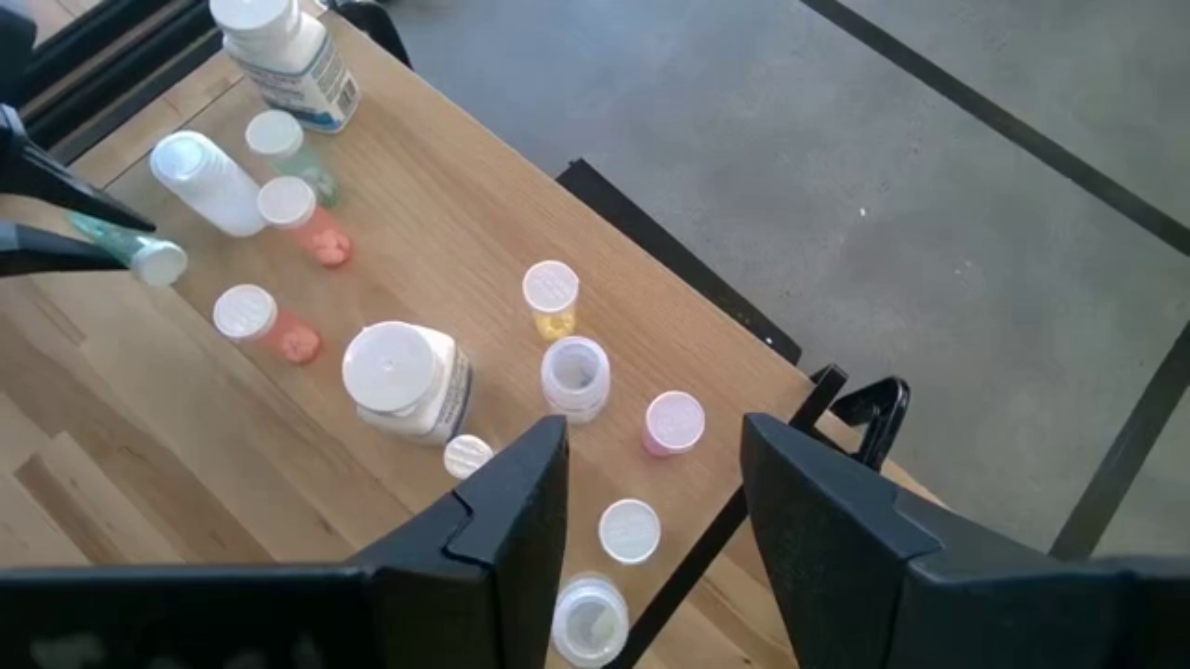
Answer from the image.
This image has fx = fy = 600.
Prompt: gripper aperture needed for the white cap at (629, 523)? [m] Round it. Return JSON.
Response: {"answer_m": 0.03}

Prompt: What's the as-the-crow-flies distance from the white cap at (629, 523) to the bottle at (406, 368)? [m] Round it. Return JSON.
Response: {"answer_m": 0.13}

